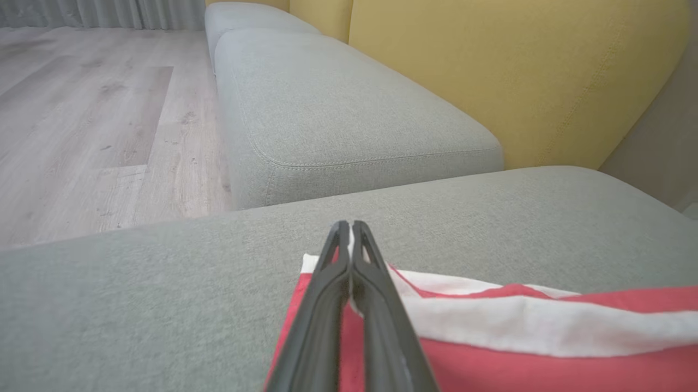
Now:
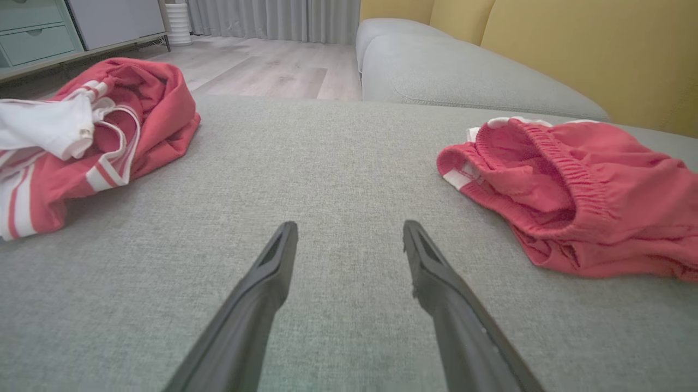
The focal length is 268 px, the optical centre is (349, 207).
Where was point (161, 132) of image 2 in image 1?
out of view
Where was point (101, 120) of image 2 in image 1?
out of view
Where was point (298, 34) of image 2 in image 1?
[127, 19]
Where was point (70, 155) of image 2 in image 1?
out of view
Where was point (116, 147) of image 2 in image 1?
out of view
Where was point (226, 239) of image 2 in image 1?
out of view
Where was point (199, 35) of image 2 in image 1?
out of view
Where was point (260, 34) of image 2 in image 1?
[72, 21]
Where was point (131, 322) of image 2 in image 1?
out of view
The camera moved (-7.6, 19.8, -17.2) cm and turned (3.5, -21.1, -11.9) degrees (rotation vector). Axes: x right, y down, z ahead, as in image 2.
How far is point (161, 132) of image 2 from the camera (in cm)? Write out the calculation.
Same point in image 1: out of view, so can't triangulate
Depth by eye ≈ 22.0 cm
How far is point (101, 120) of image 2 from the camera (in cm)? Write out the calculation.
Same point in image 1: out of view, so can't triangulate
Depth by eye ≈ 18.8 cm
